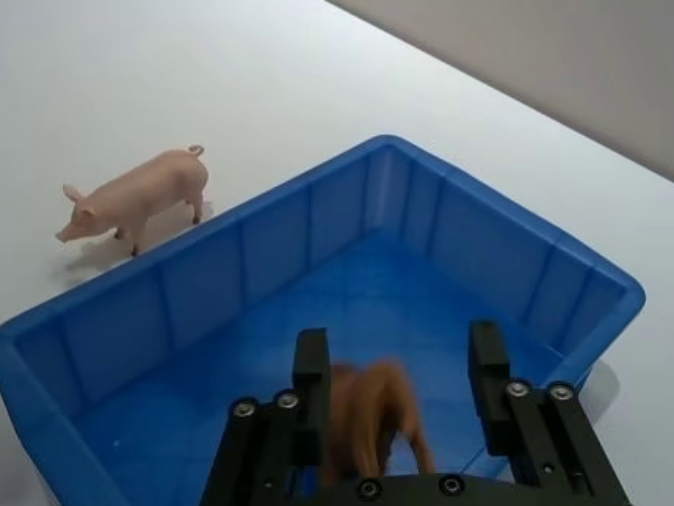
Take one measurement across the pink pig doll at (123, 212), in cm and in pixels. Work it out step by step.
Physical span ≈ 8.9 cm
Endpoints: (57, 236), (206, 184)
Span in pixels = sqrt((206 - 57)^2 + (236 - 184)^2) = 158 px
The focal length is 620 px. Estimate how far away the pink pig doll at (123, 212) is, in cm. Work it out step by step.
Depth = focal length * physical span / span in pixels = 620 * 8.9 / 158 = 34.9 cm
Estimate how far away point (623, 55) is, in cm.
49.7
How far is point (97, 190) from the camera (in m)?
0.35
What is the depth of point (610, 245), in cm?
42.9
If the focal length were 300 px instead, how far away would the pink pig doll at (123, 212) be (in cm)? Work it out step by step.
Depth = focal length * physical span / span in pixels = 300 * 8.9 / 158 = 16.9 cm
